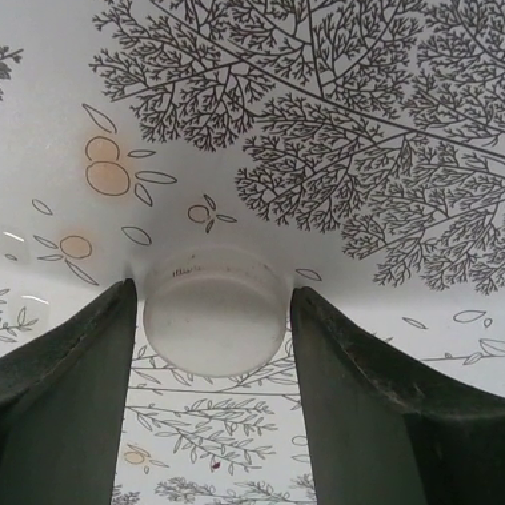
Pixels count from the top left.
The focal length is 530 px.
Q1. Report fingertip-to-round white plastic cap seen at column 217, row 303 range. Measure in millimeters. Tell me briefly.
A1. 10 mm, roughly.

